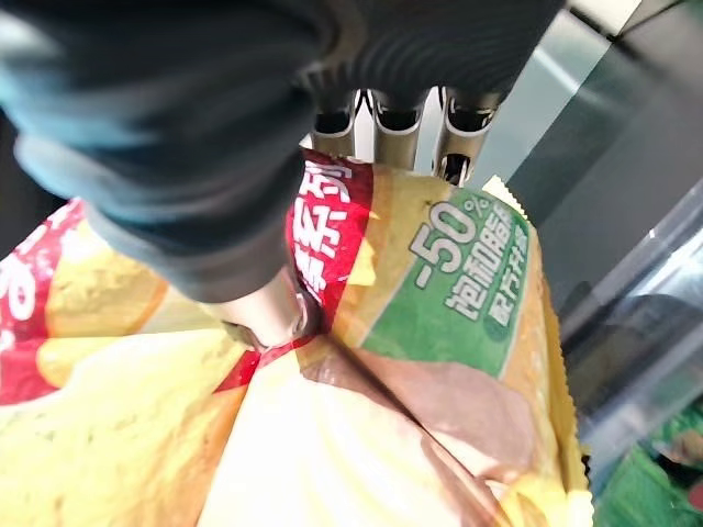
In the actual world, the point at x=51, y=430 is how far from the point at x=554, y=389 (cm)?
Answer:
15.1 cm.
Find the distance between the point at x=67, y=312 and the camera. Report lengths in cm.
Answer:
10.9 cm.
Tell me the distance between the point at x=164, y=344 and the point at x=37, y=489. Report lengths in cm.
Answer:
4.8 cm.
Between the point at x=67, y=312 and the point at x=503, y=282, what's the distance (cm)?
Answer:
13.6 cm.
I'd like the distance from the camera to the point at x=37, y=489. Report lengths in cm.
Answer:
9.3 cm.
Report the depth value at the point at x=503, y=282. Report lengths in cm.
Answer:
10.6 cm.
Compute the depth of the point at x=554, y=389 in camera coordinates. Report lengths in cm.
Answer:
10.8 cm.
